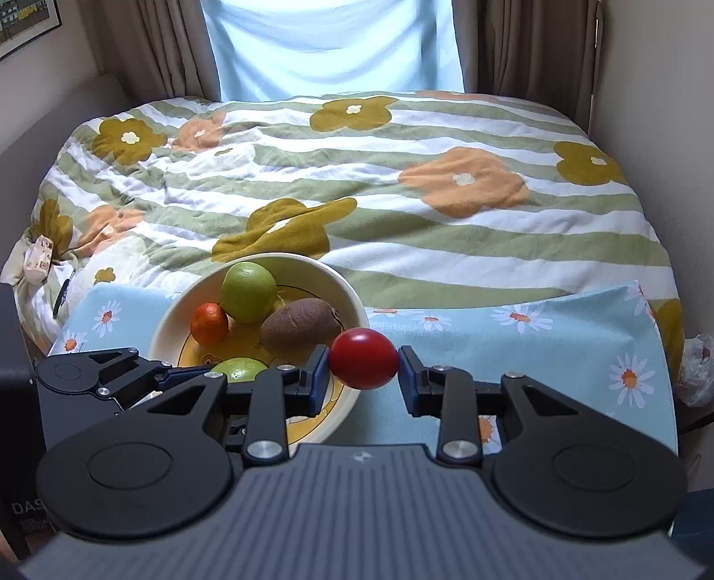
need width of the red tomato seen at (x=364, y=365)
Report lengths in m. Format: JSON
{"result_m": 0.029}

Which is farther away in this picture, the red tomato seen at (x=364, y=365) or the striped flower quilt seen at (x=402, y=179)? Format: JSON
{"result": "striped flower quilt"}

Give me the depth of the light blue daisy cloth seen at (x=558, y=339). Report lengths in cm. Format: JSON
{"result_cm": 25.2}

